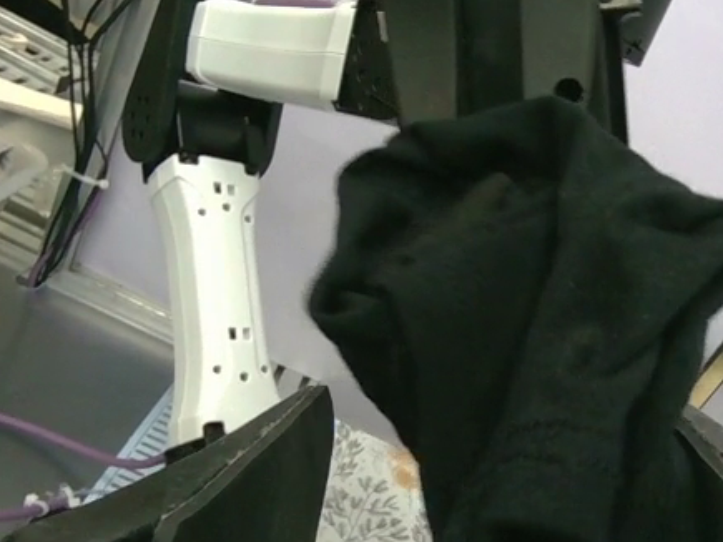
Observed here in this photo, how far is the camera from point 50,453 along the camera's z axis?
1.958ft

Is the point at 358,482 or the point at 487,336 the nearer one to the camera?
the point at 487,336

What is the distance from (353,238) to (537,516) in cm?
6.8

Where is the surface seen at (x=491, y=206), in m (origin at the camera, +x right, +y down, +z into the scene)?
(0.024, -0.012, 0.129)

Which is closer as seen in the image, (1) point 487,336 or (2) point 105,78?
(1) point 487,336

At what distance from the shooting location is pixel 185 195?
51.3 cm

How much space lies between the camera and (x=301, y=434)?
12.7 cm

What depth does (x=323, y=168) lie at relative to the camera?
72.4 cm

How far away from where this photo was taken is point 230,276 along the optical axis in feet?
1.67

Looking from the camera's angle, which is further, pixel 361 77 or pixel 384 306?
pixel 361 77

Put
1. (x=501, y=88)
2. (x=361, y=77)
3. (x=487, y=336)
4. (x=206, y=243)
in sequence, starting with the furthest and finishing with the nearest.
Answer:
(x=206, y=243) > (x=361, y=77) > (x=501, y=88) > (x=487, y=336)

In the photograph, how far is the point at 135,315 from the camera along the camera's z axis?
0.78 metres

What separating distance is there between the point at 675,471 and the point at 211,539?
0.211 ft

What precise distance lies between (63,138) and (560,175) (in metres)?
0.69

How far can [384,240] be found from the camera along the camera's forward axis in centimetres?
14.1

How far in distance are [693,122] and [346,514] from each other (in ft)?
1.61

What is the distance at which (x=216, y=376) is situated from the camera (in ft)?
1.60

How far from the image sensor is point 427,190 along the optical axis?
0.15 meters

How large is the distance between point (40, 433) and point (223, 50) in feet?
1.08

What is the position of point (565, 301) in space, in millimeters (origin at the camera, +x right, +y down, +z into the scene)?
(31, 5, 107)

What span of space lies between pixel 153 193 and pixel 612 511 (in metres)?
0.49

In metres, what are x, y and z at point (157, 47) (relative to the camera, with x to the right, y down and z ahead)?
(-0.136, -0.152, 0.529)

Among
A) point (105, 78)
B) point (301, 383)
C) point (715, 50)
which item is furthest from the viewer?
point (301, 383)
